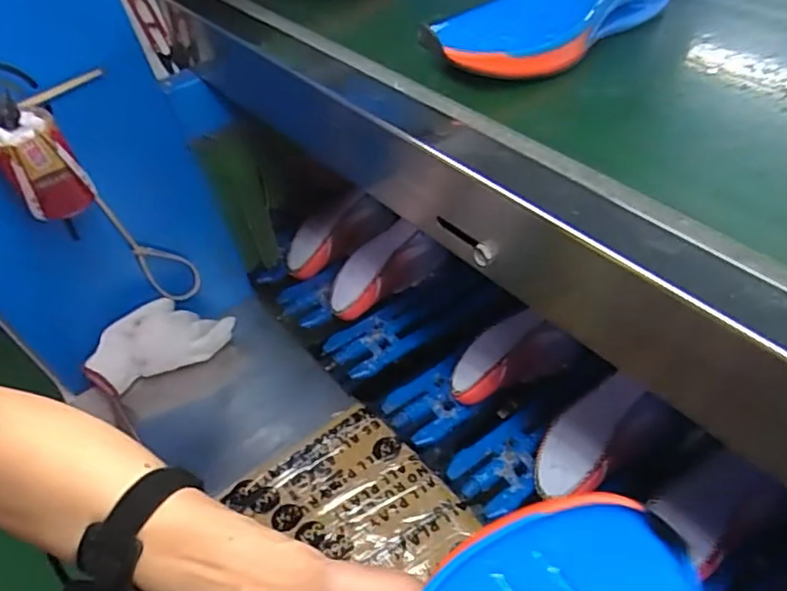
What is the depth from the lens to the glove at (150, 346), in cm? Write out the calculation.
Edge pixels: (87, 376), (233, 317)
True size across the view ≈ 21.1 cm
Size in pixels = sqrt((233 - 87)^2 + (376 - 317)^2) = 157 px
Focal length ≈ 600 px
Distance = focal length * true size / size in pixels = 600 * 21.1 / 157 = 80.6 cm
